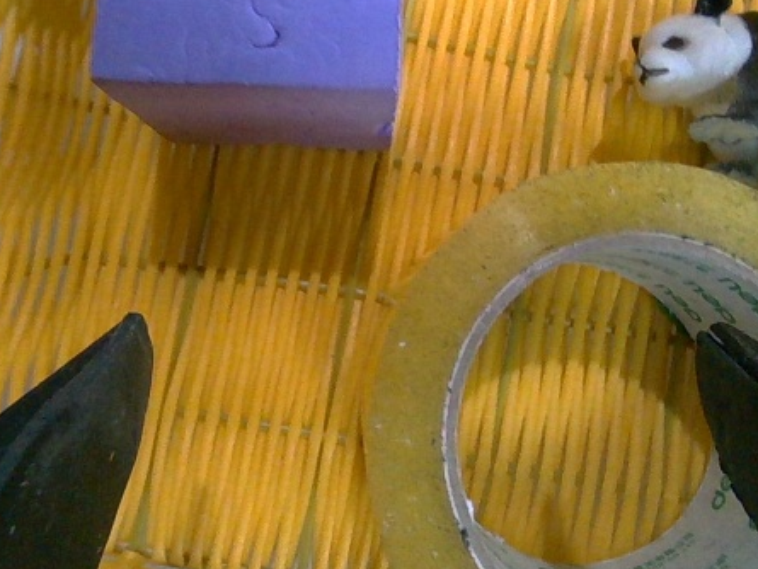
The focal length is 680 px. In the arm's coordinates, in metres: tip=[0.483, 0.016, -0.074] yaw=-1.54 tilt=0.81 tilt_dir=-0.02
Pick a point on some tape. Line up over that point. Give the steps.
Tape: pixel (717, 251)
Spot straight below the gripper: (388, 355)
Error right in the picture ≈ 0.066 m
Error up in the picture ≈ 0.021 m
Picture right, in the arm's axes = (cos(yaw), sin(yaw)) = (cos(-1.54), sin(-1.54)) = (0.031, -1.000)
Picture up, in the arm's axes = (-sin(yaw), cos(yaw)) = (1.000, 0.031)
Move = error right × picture right + error up × picture up = 0.066 × (0.031, -1.000) + 0.021 × (1.000, 0.031) = (0.023, -0.065) m
New position = tip + move = (0.483, 0.016) + (0.023, -0.065) = (0.506, -0.049) m
Distance to move = √(0.023² + (-0.065)²) = 0.069 m
Lined up before the move (within 0.02 m)? 0.069 ≥ 0.02, so no
